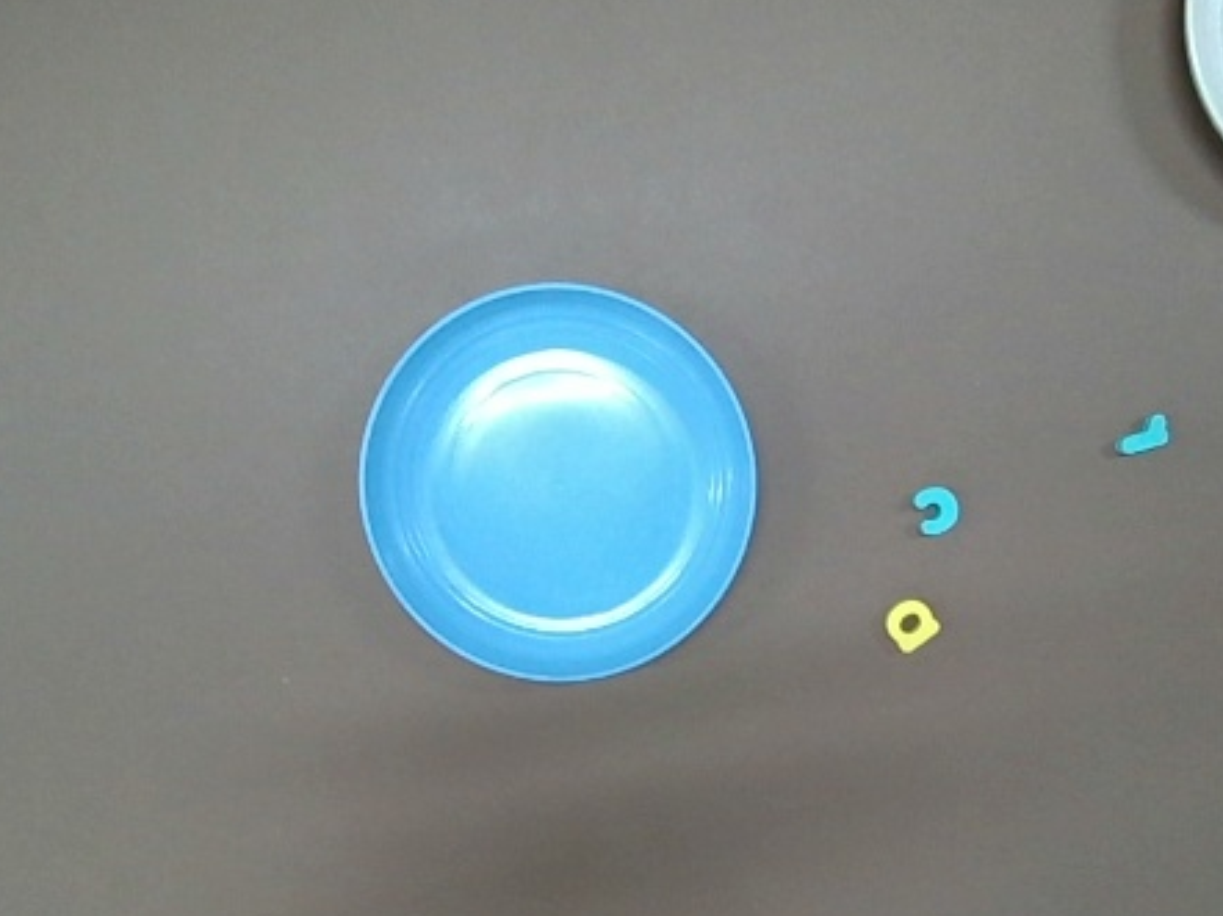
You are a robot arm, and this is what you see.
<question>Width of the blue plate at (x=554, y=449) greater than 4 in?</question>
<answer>yes</answer>
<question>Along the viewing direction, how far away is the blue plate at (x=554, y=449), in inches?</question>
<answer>That's 21.6 in.</answer>
